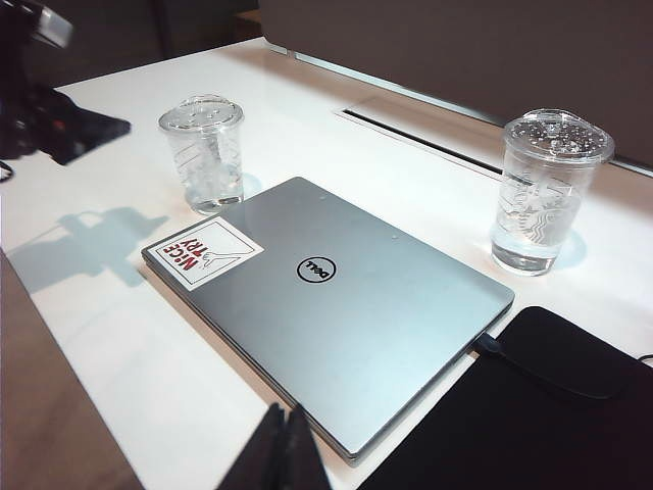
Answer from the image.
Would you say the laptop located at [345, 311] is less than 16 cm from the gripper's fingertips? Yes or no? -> no
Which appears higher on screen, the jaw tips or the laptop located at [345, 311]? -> the laptop located at [345, 311]
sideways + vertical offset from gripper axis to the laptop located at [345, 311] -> right: 1.5 cm and down: 19.7 cm
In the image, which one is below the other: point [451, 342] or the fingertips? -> the fingertips
